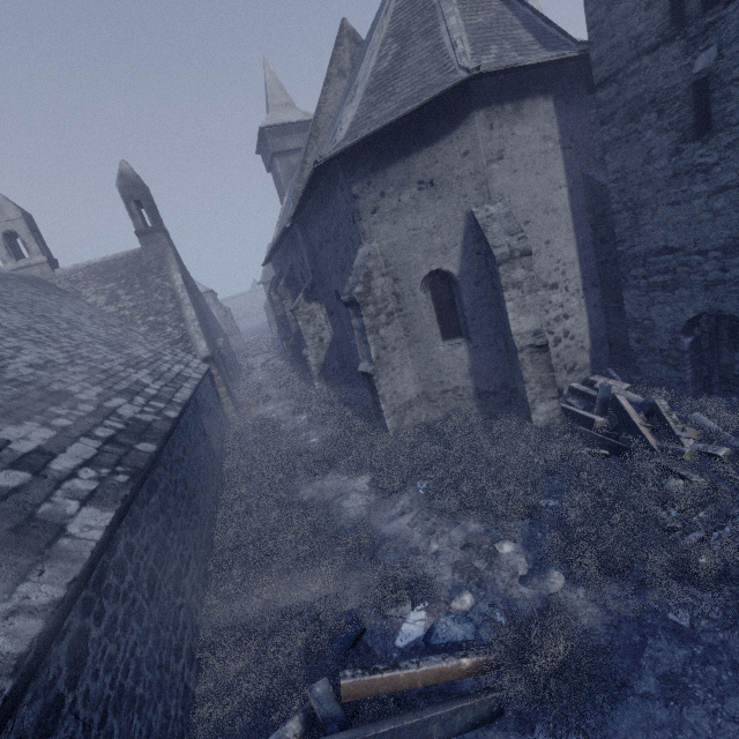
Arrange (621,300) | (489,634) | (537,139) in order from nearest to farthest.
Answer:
1. (489,634)
2. (537,139)
3. (621,300)

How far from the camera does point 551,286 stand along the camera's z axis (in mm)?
8602

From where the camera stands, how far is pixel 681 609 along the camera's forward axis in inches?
161

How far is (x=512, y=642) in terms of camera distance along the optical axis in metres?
4.06

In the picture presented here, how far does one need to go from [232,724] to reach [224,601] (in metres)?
1.99

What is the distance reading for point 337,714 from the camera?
3.71m

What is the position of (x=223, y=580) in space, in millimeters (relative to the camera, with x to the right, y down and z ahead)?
(-2525, 3642, 6387)

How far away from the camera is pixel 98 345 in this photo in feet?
34.6

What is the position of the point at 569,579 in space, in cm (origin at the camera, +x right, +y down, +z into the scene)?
(260, 272, 480)

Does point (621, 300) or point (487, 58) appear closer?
point (487, 58)

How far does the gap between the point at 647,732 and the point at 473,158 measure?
8766 millimetres

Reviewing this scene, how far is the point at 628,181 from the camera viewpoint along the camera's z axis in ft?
24.0

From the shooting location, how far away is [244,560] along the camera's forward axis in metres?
7.20

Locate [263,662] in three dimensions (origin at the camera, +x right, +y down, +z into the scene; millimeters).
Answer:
(-1347, 3732, 4711)

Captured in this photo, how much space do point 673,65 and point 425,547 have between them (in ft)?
29.2

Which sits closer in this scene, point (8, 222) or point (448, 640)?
point (448, 640)

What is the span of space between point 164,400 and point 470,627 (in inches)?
296

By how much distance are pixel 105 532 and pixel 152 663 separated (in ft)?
5.26

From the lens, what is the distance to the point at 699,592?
415 centimetres

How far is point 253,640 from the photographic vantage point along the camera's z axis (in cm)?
495

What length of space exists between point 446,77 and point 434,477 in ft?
26.3

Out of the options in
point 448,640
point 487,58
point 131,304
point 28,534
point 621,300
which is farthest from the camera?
point 131,304
